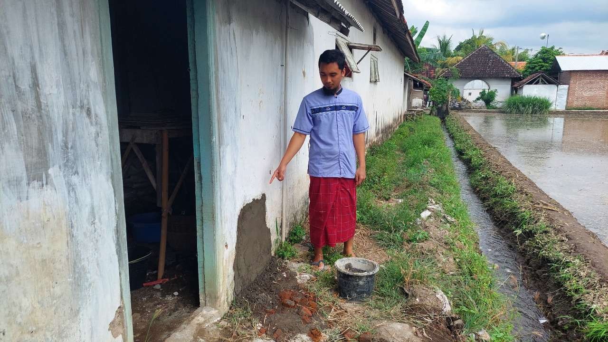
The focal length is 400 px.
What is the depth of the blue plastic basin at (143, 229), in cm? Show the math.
Edge pixels: (129, 226), (160, 226)
True size ≈ 28.4 cm
Apparent size = 160 - 129 = 31 px
Depth = focal length · true size / apparent size = 400 · 28.4 / 31 = 366.5 cm
